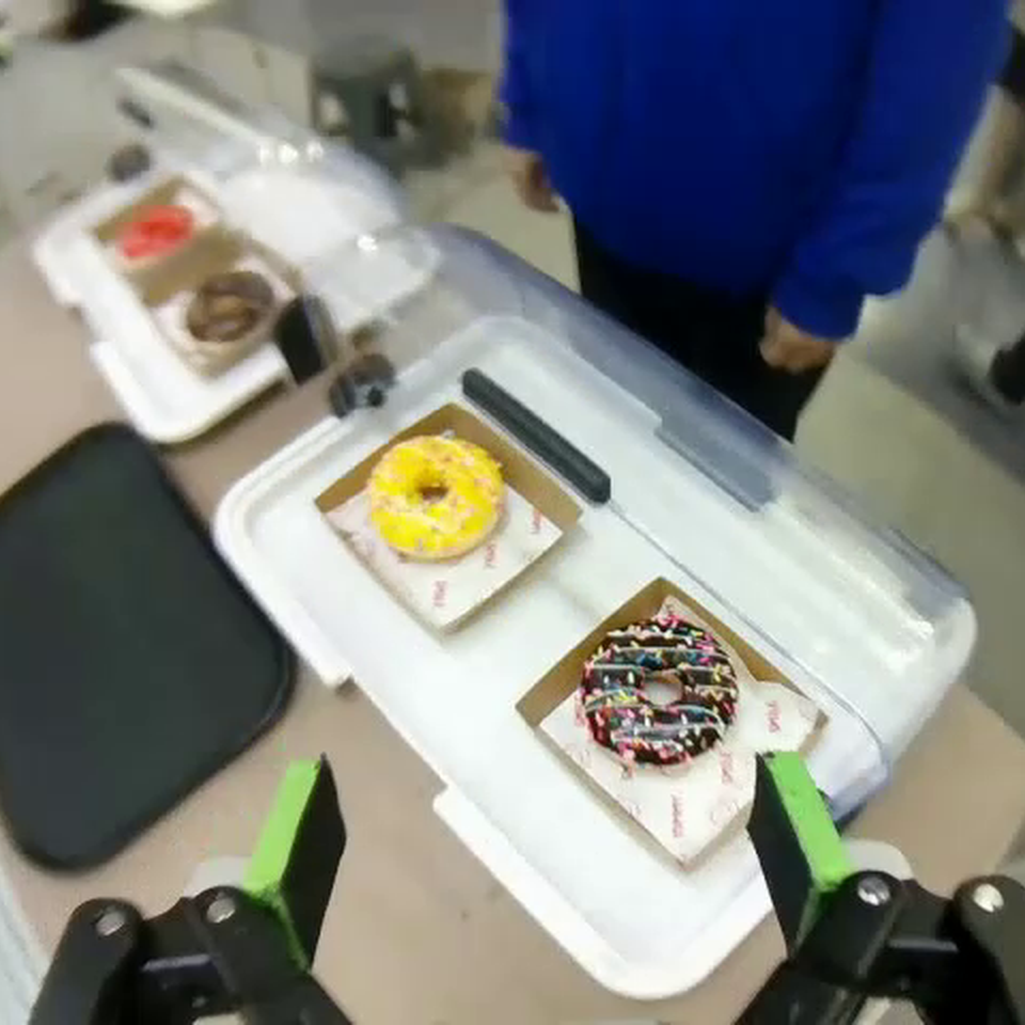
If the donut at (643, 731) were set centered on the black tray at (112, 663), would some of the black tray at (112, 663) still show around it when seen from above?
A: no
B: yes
B
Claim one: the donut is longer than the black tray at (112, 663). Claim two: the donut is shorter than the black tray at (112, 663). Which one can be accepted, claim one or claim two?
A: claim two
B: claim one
A
